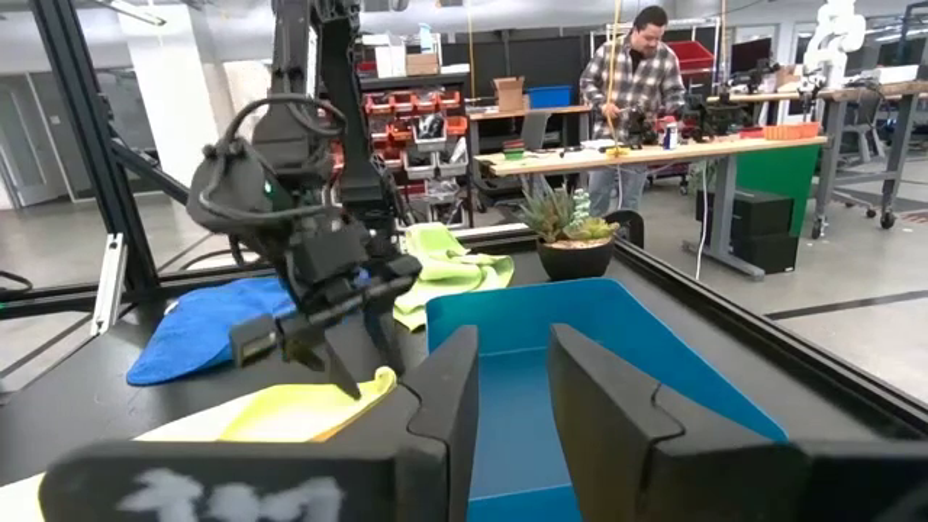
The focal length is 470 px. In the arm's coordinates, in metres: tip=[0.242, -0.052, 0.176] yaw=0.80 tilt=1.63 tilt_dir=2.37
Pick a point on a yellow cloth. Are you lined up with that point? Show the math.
Yellow cloth: at (292, 412)
Going straight down, the gripper lands: below the picture
Gap right in the picture ~ -0.172 m
Gap up in the picture ~ 0.240 m
Picture right, in the arm's axes = (cos(yaw), sin(yaw)) = (cos(0.80), sin(0.80)) = (0.697, 0.717)
Picture up, in the arm's axes = (-sin(yaw), cos(yaw)) = (-0.717, 0.697)
Move = gap right * picture right + gap up * picture up = -0.172 * (0.697, 0.717) + 0.240 * (-0.717, 0.697) = (-0.292, 0.044) m
Target = tip + move = (0.242, -0.052) + (-0.292, 0.044) = (-0.050, -0.008) m
Distance to move = sqrt((-0.292)**2 + 0.044**2) = 0.295 m
Lined up (within 0.02 m)? 0.295 >= 0.02, so no
